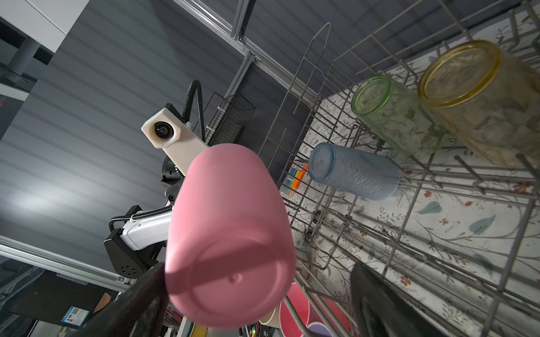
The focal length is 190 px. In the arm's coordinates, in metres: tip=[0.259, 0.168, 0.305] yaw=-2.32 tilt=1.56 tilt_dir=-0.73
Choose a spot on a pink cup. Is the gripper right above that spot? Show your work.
Pink cup: at (231, 256)
Going straight down, the gripper lands: below the picture
Offset right in the picture ≈ 0.012 m
Offset up in the picture ≈ -0.008 m, ignoring height (the point only appears above the landing spot because of the viewpoint)
Picture right, in the arm's axes = (cos(yaw), sin(yaw)) = (cos(-2.32), sin(-2.32)) = (-0.681, -0.732)
Picture up, in the arm's axes = (-sin(yaw), cos(yaw)) = (0.732, -0.681)
Move = offset right × picture right + offset up × picture up = 0.012 × (-0.681, -0.732) + (-0.008) × (0.732, -0.681) = (-0.014, -0.003) m
Target = tip + move = (0.259, 0.168) + (-0.014, -0.003) = (0.245, 0.165) m
Distance to move = √((-0.014)² + (-0.003)²) = 0.014 m
Lined up (within 0.02 m)? 0.014 < 0.02, so yes
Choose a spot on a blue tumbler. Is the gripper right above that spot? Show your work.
Blue tumbler: at (362, 173)
Going straight down, the gripper lands: below the picture
Offset right in the picture ≈ 0.042 m
Offset up in the picture ≈ 0.211 m
Picture right, in the arm's axes = (cos(yaw), sin(yaw)) = (cos(-2.32), sin(-2.32)) = (-0.681, -0.732)
Picture up, in the arm's axes = (-sin(yaw), cos(yaw)) = (0.732, -0.681)
Move = offset right × picture right + offset up × picture up = 0.042 × (-0.681, -0.732) + 0.211 × (0.732, -0.681) = (0.126, -0.174) m
Target = tip + move = (0.259, 0.168) + (0.126, -0.174) = (0.385, -0.006) m
Distance to move = √(0.126² + (-0.174)²) = 0.215 m
Lined up (within 0.02 m)? 0.215 ≥ 0.02, so no
